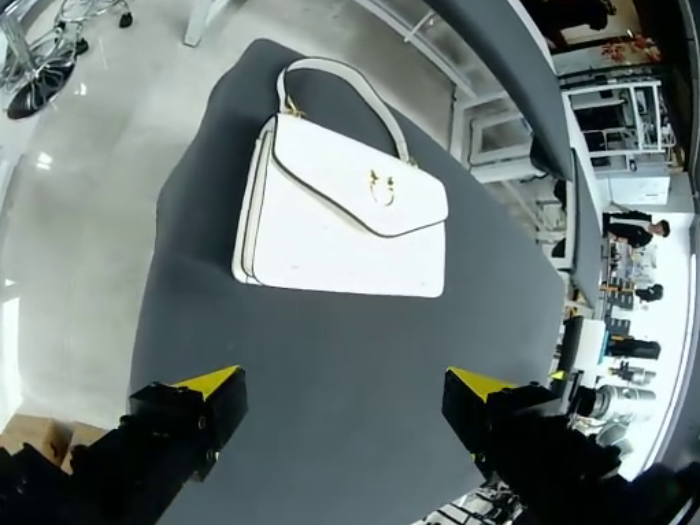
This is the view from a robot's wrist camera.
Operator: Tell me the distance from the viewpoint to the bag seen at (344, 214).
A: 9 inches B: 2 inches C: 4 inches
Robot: A
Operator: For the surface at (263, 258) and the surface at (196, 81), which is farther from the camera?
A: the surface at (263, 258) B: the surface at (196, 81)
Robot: B
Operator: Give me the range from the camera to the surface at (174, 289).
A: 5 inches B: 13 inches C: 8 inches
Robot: C
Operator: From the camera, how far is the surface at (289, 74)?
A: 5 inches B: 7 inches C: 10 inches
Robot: C
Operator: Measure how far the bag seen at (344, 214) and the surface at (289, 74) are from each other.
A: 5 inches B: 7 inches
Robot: B
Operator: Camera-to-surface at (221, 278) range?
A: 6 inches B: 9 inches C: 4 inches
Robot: B
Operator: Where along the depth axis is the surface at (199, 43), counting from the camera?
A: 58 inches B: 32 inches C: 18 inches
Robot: B
